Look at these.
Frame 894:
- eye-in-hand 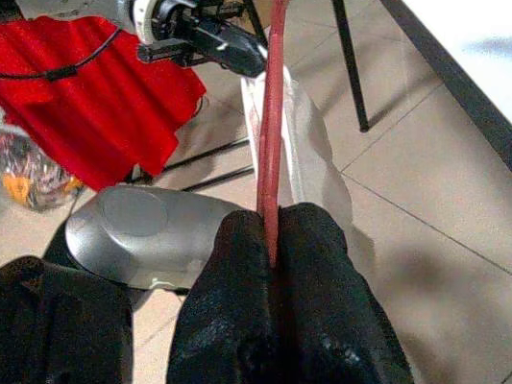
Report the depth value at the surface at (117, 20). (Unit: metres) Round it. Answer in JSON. {"value_m": 0.33}
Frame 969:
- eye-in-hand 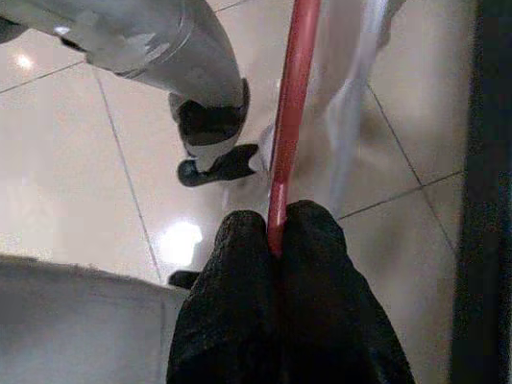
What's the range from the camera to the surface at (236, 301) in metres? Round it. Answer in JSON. {"value_m": 0.06}
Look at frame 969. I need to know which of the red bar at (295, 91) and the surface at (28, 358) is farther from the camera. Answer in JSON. {"value": "surface at (28, 358)"}
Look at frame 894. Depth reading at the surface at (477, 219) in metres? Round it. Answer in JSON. {"value_m": 0.89}
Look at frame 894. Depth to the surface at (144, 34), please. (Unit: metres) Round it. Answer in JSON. {"value_m": 0.31}
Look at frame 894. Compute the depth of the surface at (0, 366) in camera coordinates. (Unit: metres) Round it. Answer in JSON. {"value_m": 0.18}
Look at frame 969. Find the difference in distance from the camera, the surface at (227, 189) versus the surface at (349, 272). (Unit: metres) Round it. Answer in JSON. {"value_m": 0.74}
